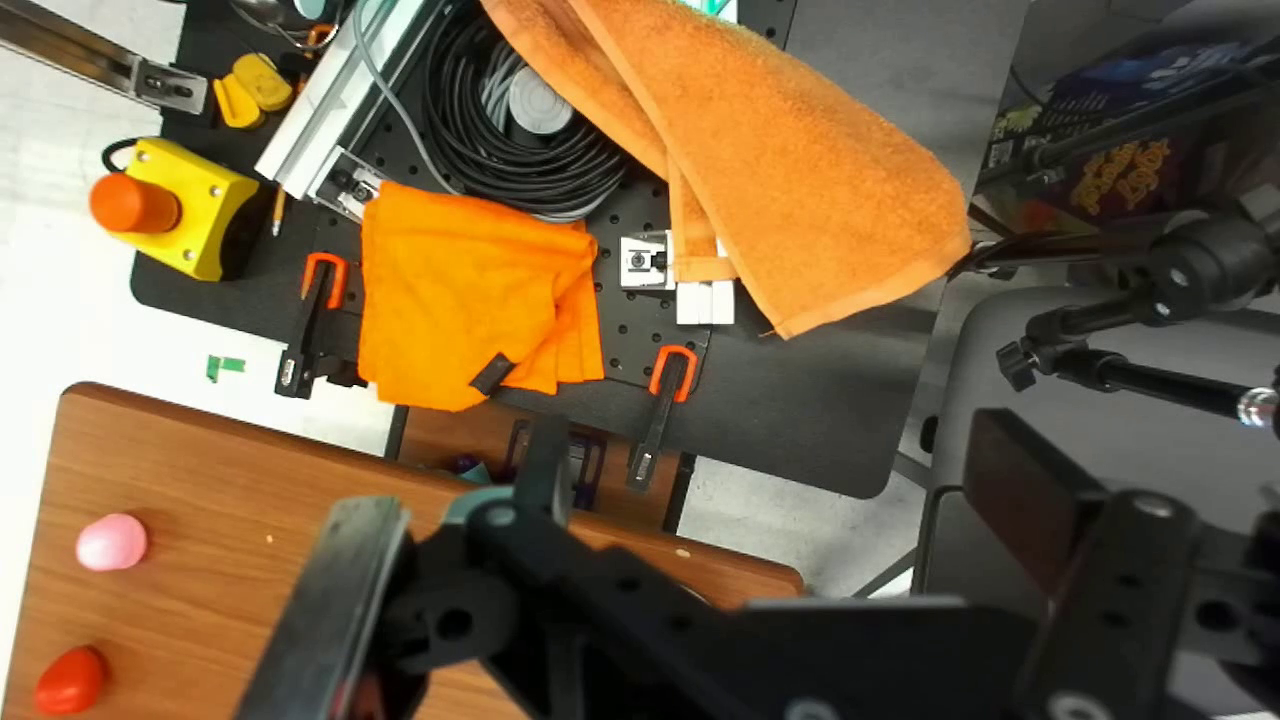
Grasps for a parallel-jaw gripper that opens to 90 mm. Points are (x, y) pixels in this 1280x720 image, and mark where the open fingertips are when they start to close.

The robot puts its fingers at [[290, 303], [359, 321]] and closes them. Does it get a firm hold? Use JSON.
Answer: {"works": true}

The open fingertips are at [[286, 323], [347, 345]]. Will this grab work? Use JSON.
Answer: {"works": true}

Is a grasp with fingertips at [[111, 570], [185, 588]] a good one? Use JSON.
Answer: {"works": false, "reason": "slips"}

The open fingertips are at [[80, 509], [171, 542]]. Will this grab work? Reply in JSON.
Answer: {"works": true}

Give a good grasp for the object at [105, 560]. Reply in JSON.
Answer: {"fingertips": [[97, 575], [146, 495]]}

